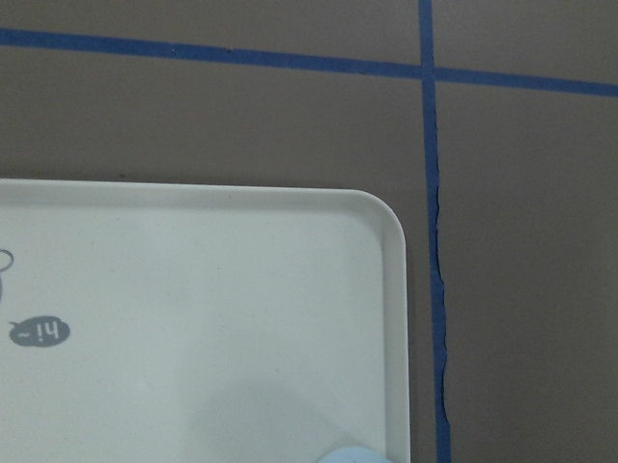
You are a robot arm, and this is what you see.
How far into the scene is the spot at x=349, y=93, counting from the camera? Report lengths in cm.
approximately 29.0 centimetres
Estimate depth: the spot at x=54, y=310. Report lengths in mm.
approximately 239 millimetres
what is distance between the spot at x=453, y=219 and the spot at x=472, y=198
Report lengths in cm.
approximately 2.1 centimetres
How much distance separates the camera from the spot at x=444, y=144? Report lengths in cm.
approximately 30.4 centimetres
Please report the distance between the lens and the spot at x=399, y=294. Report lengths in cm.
approximately 28.7 centimetres
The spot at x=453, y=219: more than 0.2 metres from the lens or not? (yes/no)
yes
